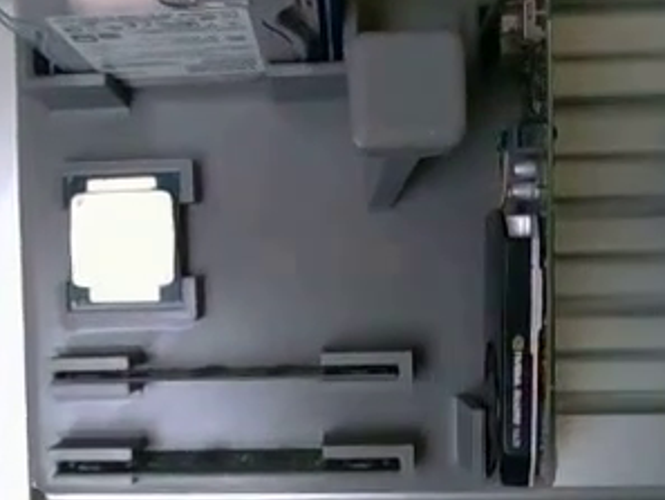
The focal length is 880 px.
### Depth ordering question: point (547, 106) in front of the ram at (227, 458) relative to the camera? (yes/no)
Yes

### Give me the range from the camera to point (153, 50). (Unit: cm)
30.9

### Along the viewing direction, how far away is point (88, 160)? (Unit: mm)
367

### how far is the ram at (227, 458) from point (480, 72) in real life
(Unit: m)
0.183

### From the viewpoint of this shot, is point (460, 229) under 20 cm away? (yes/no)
No

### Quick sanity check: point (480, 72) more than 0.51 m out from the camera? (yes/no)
No

